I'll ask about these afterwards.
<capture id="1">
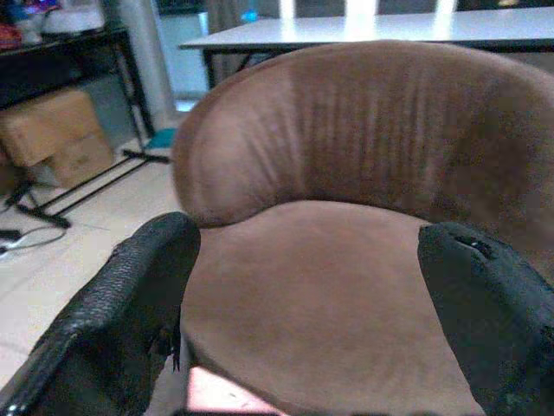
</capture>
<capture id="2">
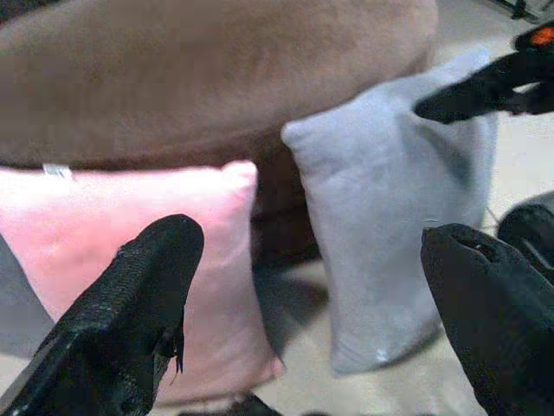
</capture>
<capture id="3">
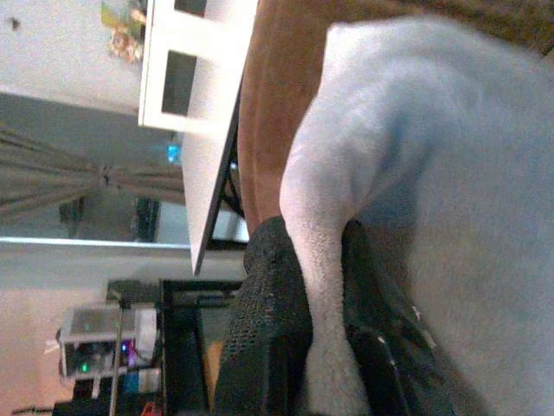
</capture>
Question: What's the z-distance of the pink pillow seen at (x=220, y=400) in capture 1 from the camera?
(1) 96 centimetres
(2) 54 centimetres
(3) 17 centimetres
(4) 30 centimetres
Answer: 2

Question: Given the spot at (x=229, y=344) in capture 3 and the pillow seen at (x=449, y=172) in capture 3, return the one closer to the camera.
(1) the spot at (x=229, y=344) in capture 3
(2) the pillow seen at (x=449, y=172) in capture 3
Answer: 1

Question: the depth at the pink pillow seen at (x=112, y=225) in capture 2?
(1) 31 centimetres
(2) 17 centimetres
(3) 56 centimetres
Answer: 1

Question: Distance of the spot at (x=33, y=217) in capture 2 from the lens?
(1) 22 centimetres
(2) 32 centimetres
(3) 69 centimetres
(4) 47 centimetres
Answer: 2

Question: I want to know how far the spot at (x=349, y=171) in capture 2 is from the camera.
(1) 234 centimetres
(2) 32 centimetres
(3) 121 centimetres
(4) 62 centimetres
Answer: 2

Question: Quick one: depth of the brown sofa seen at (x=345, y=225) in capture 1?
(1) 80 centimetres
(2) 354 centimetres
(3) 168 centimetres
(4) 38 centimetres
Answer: 1

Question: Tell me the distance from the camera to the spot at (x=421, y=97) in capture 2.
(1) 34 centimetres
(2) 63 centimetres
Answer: 1

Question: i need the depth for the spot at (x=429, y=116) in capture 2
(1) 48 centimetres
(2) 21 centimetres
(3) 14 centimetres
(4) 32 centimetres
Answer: 4

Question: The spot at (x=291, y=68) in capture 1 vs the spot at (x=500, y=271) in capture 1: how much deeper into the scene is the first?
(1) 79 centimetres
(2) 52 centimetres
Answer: 1

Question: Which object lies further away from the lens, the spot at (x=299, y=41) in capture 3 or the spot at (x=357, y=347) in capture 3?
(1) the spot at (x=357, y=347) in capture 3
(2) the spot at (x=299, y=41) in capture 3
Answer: 2

